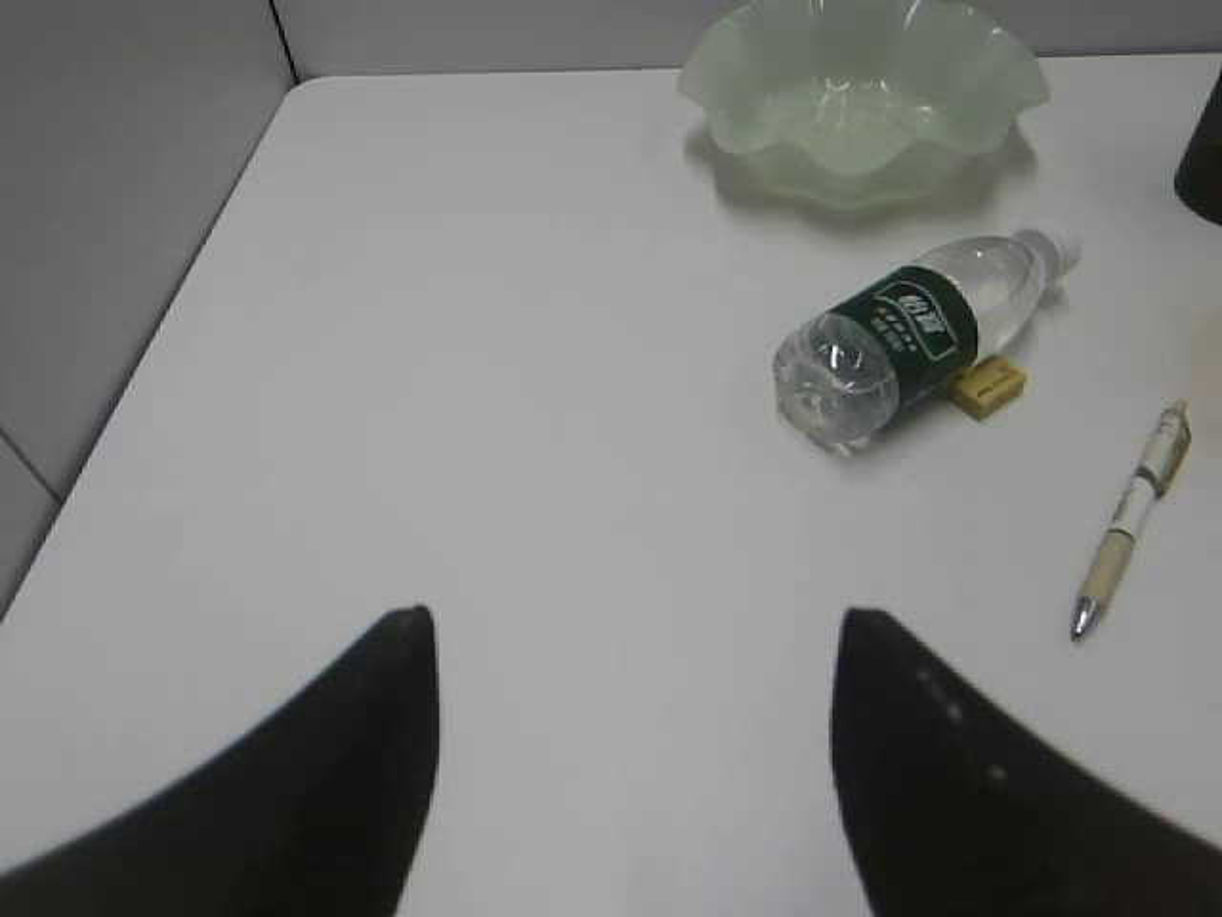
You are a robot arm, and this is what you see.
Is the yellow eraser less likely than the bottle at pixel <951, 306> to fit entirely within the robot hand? No.
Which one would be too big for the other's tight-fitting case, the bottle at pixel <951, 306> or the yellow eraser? The bottle.
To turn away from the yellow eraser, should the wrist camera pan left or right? Left.
